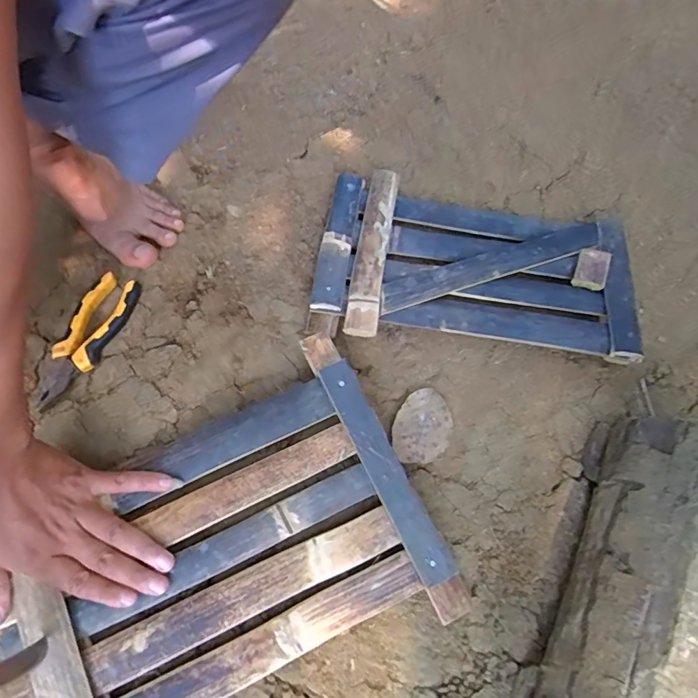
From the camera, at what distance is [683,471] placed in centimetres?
38.2

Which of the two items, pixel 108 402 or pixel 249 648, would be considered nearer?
pixel 249 648

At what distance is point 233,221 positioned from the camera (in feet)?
2.017

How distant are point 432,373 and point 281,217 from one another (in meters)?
0.278

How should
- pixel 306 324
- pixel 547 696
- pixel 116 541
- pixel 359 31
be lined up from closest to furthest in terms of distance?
pixel 547 696, pixel 116 541, pixel 306 324, pixel 359 31

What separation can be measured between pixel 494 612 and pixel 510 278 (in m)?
0.333

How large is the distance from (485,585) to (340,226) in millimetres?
403

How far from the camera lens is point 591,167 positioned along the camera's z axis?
673mm

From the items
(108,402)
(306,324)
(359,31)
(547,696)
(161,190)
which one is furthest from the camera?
(359,31)

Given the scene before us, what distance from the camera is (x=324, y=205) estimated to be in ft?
2.035

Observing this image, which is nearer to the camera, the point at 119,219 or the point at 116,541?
the point at 116,541

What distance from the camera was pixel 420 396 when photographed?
509 mm

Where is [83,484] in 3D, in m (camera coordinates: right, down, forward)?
(-0.221, 0.113, 0.403)

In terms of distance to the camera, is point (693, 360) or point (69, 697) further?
point (693, 360)

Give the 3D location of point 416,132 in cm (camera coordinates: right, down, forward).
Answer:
(9.6, -30.8, 69.1)

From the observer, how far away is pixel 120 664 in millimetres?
376

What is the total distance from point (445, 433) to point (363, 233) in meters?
0.245

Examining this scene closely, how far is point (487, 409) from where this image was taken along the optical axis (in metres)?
0.507

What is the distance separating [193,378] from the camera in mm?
491

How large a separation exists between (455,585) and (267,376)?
265 millimetres

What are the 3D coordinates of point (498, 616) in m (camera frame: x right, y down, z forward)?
(0.132, 0.237, 0.429)

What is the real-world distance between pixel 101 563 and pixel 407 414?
0.979 feet

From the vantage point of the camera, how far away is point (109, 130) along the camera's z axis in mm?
431
